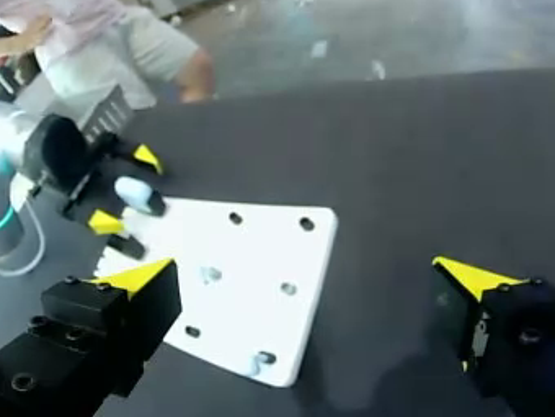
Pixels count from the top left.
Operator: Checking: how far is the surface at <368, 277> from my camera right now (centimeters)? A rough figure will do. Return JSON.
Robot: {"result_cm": 27}
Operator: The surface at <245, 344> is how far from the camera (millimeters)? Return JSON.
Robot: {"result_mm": 276}
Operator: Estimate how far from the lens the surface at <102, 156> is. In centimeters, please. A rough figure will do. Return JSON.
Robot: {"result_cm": 41}
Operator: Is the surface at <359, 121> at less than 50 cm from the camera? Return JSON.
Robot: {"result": true}
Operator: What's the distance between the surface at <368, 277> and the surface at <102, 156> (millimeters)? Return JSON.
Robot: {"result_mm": 356}
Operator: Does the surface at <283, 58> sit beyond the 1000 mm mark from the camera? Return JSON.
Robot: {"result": true}
